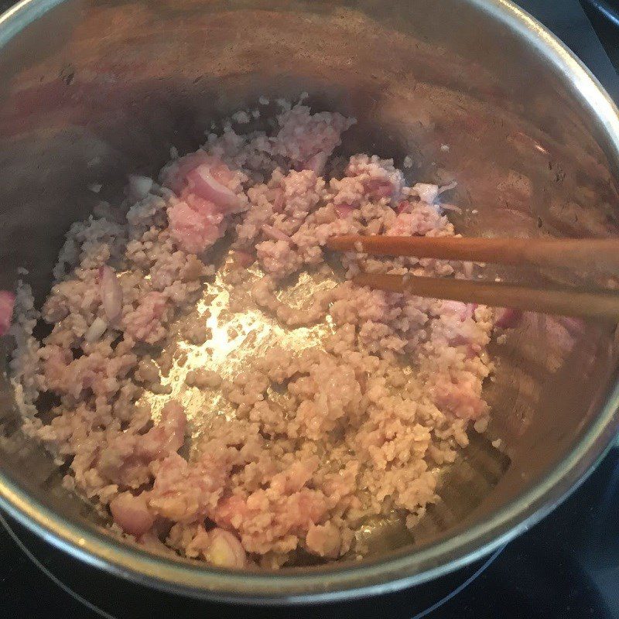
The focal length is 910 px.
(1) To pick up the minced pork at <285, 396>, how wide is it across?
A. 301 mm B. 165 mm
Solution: B
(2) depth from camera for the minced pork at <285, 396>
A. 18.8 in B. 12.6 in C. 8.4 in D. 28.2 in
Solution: B
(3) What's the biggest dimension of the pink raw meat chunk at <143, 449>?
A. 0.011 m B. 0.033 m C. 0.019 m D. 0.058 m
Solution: B
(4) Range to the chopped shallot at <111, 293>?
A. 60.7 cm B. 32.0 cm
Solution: B
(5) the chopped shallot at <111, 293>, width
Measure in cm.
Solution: 0.7 cm
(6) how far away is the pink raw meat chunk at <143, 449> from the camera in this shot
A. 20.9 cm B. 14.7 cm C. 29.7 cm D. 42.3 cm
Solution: C
